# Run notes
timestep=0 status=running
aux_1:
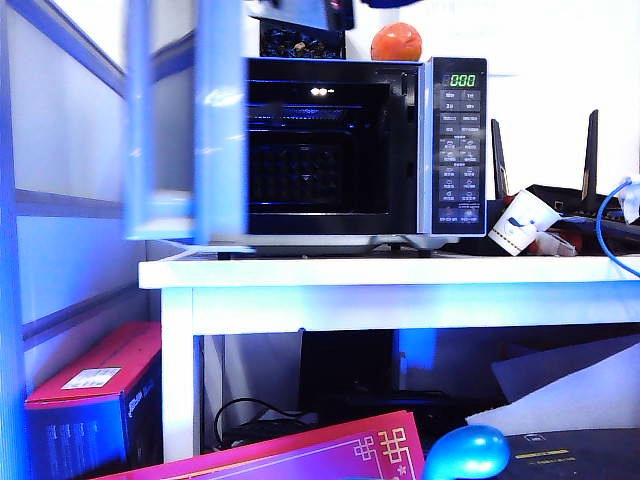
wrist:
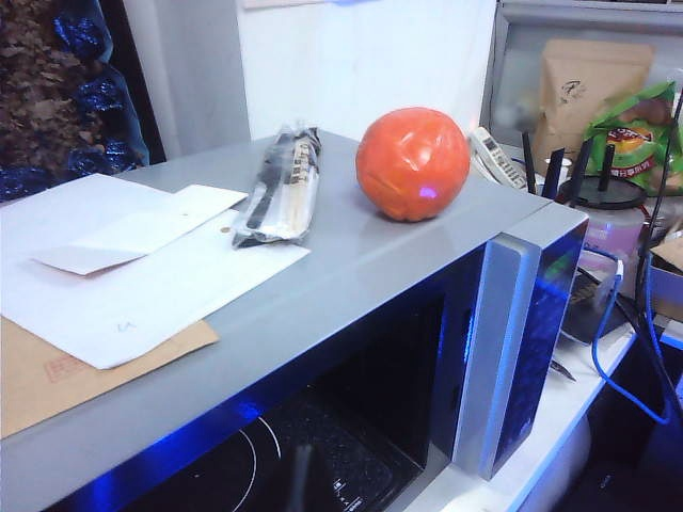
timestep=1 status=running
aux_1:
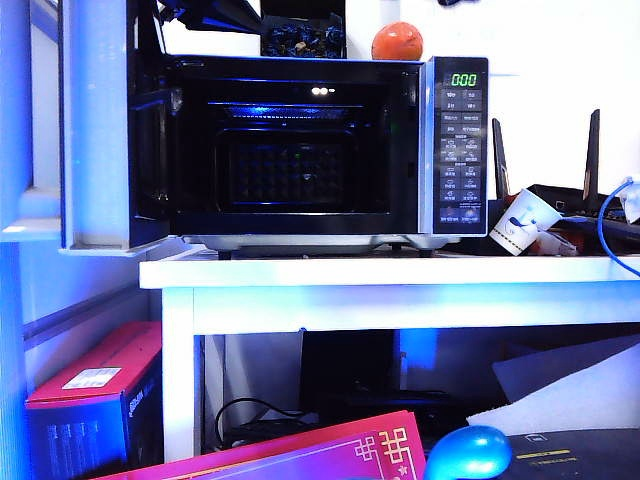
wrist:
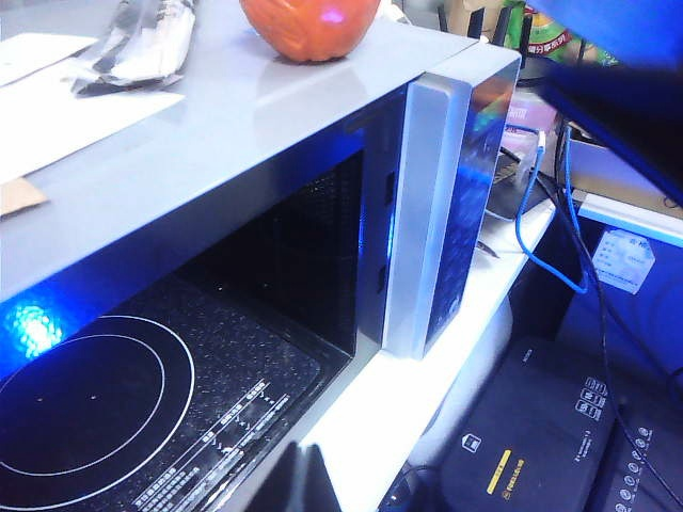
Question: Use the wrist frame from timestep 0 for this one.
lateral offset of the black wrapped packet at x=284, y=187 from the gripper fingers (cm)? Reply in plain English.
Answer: Around 4.2 cm to the left.

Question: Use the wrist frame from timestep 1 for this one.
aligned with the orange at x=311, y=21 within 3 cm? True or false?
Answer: False

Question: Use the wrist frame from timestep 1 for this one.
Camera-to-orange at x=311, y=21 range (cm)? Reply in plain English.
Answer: It's 23.9 cm away.

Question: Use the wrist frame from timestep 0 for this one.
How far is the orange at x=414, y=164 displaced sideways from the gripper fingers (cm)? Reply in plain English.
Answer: 4.6 cm to the right, approximately.

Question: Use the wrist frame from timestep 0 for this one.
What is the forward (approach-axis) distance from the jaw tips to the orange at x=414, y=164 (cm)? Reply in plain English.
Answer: 22.3 cm or so.

